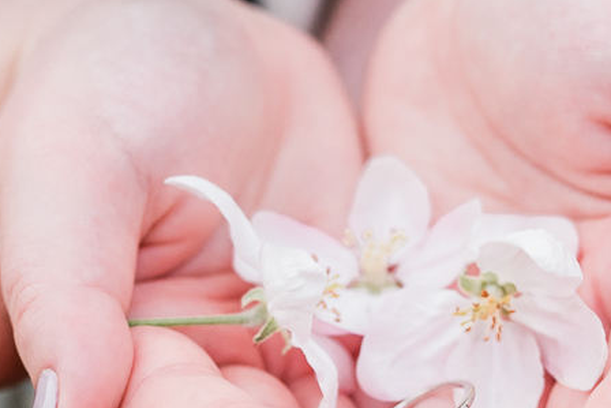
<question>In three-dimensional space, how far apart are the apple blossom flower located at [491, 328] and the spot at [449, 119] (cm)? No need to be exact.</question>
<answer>around 5 centimeters</answer>
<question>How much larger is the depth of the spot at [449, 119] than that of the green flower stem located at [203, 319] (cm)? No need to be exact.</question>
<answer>around 5 centimeters</answer>
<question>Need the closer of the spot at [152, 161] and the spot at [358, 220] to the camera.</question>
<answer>the spot at [152, 161]</answer>
